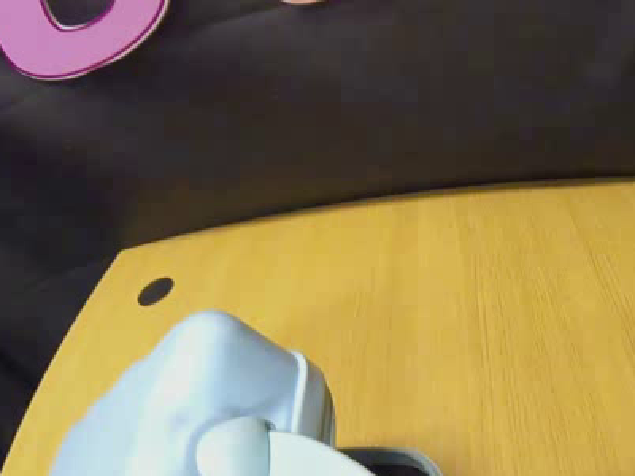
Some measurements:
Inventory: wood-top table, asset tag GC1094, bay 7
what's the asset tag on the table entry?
GC1094

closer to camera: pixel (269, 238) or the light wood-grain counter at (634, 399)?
That's the light wood-grain counter at (634, 399).

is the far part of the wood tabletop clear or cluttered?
It's clear, with nothing sitting on it.

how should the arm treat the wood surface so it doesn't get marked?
Light contact, no dragging

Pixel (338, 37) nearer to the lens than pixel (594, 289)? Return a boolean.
false

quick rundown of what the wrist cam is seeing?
A yellowish wood-grain table with a black oval spot near its left corner, against a black backdrop. Part of a pink curved shape shows at the top left. A smooth pale blue-white piece, probably part of the gripper, fills the lower left.

